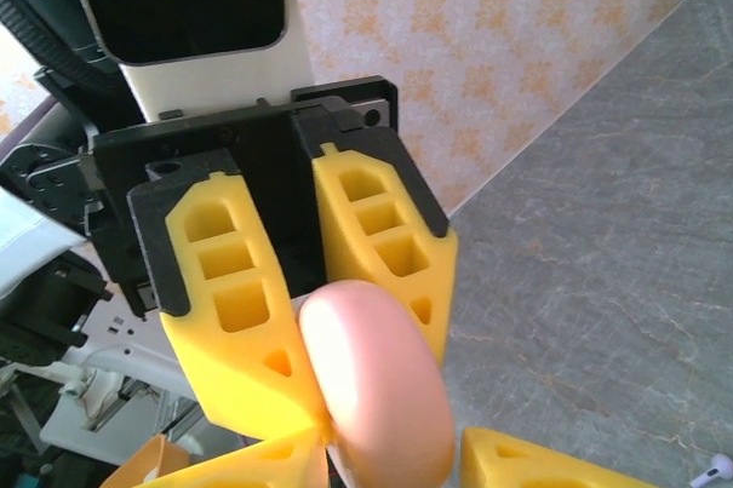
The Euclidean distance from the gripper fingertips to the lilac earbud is 344 mm.
